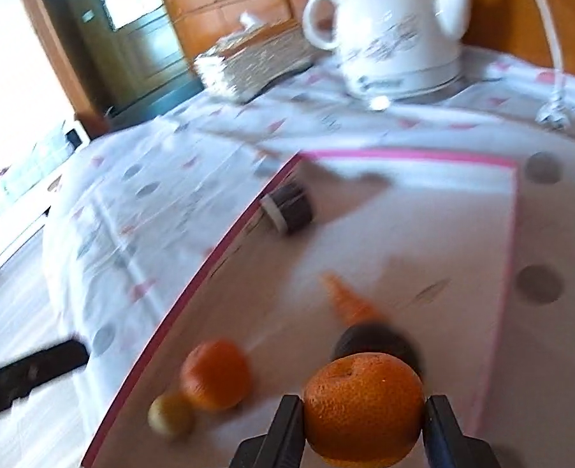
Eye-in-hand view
From the viewpoint of this photo, the spot at column 458, row 315 is 200 millimeters away.
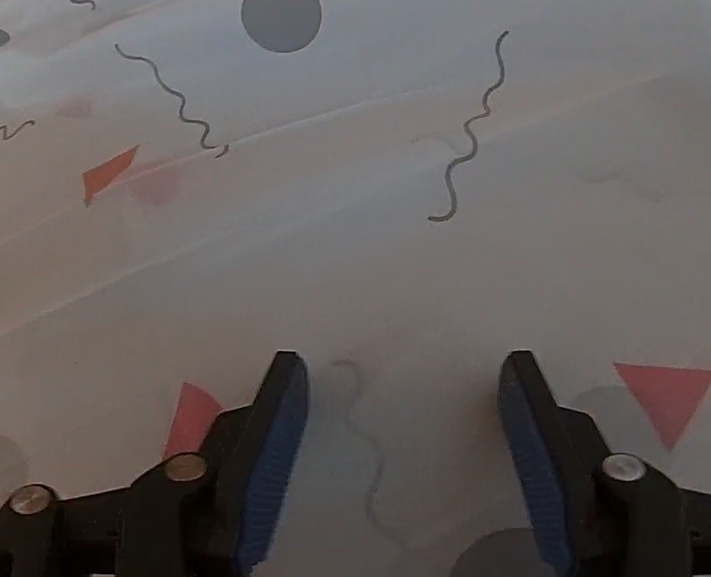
From the viewpoint of this photo, the spot at column 454, row 415 is 122 millimeters away.
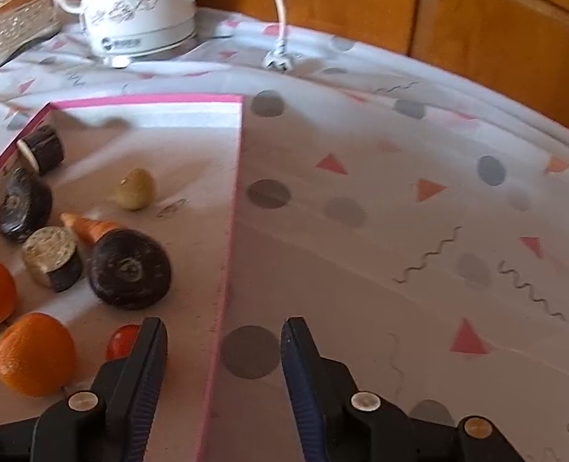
From the viewpoint of this photo, the spot at column 347, row 178 is 298 millimeters away.
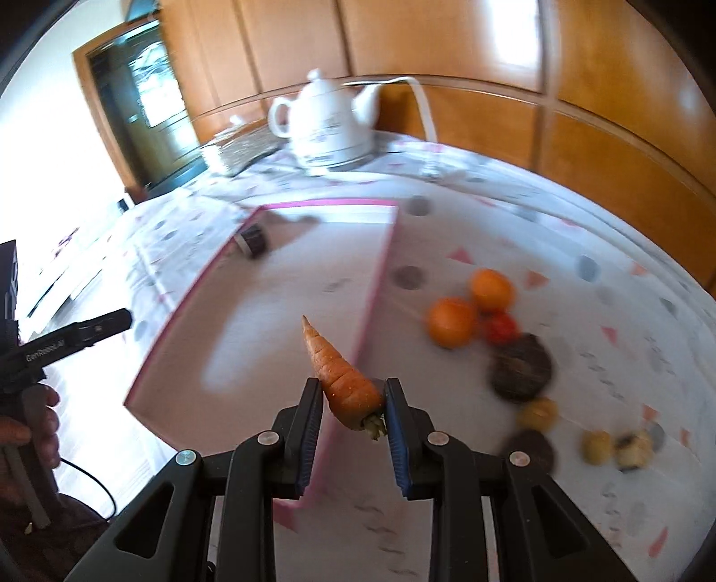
From the viewpoint of this photo, the spot at column 153, row 131 is 2490 millimeters away.
